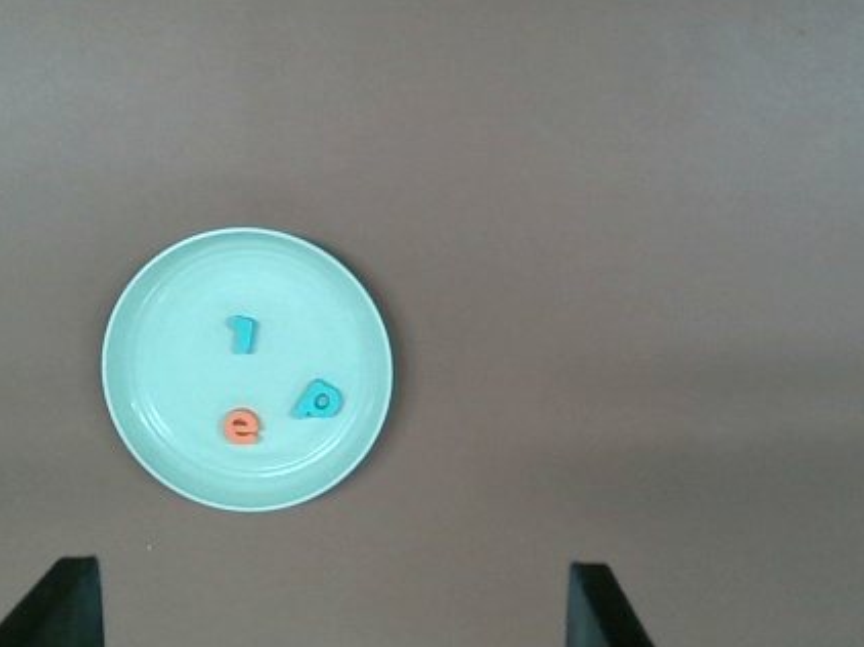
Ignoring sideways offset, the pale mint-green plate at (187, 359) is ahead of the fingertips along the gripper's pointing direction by 39.6cm.
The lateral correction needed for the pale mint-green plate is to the left.
